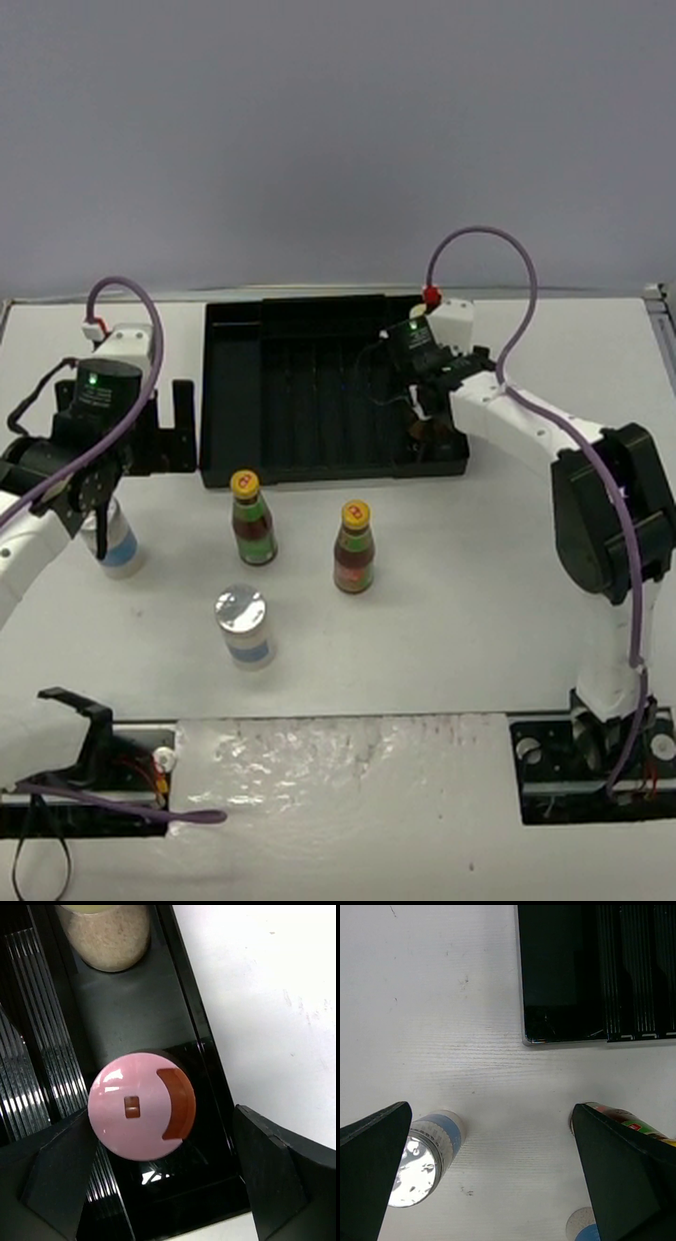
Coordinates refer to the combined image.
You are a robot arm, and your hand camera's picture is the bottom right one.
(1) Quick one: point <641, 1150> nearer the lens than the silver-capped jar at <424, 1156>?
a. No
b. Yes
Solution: b
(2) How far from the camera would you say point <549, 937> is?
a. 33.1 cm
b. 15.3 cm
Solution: a
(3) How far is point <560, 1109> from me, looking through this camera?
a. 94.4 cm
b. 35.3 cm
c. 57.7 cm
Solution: b
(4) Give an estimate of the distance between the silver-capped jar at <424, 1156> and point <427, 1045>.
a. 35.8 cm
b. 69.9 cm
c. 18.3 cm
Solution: c
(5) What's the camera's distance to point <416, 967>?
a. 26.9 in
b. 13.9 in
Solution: b
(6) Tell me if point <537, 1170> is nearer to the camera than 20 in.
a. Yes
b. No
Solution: a
